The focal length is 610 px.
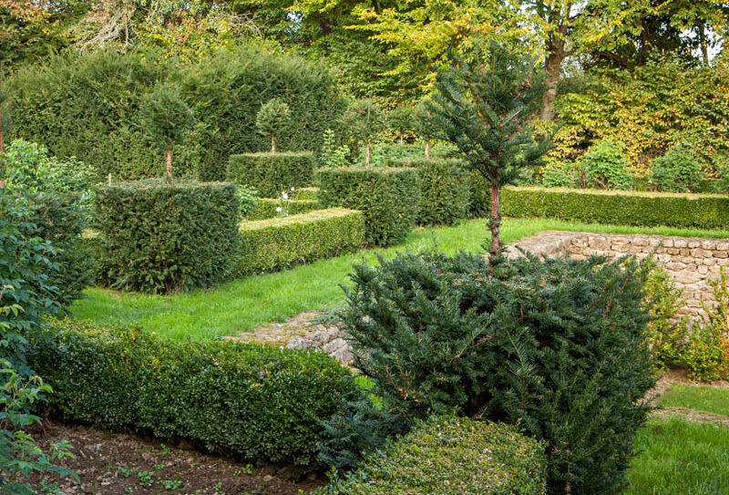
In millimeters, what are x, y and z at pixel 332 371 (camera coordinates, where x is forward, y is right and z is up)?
(3643, -194, -745)

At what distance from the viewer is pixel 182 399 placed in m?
3.96

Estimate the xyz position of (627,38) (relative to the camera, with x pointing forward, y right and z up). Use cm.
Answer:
(2092, 907, 720)

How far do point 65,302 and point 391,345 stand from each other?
159 inches

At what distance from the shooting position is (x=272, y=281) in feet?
25.4

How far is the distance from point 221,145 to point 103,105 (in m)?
2.95

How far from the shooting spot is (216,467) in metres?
3.90

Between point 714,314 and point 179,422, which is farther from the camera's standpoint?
point 714,314

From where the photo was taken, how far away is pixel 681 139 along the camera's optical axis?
62.8 feet

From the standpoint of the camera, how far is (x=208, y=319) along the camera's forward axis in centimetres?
593

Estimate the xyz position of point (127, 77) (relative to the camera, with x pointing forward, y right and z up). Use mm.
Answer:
(14648, -5735, 4117)

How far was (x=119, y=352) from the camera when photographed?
13.6 ft

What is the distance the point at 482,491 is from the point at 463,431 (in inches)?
19.1

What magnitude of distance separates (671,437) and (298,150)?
13.3 meters

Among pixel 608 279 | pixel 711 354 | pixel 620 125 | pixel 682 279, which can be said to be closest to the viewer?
pixel 608 279

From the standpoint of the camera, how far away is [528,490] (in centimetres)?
224

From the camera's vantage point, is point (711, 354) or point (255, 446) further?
point (711, 354)

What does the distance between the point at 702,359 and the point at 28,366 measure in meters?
9.60

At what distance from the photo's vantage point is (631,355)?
317 cm

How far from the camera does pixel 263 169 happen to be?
13.0m

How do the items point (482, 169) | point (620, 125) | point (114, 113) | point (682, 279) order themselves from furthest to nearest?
point (620, 125) > point (114, 113) > point (682, 279) > point (482, 169)

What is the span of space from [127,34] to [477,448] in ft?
68.5

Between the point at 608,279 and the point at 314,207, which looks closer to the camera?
the point at 608,279
